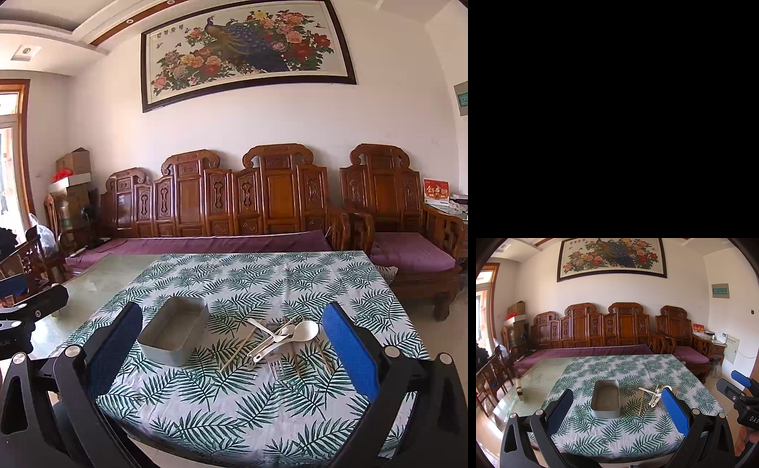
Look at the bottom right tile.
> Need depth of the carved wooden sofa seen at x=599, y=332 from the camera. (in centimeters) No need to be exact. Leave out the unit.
156
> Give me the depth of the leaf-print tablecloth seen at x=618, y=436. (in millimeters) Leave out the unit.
325
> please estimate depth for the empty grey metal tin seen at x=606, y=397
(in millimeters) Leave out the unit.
518
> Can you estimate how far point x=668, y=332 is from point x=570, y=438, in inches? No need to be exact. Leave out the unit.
69
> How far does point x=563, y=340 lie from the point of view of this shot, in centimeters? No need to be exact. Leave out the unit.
157
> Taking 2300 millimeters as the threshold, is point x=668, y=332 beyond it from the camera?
no
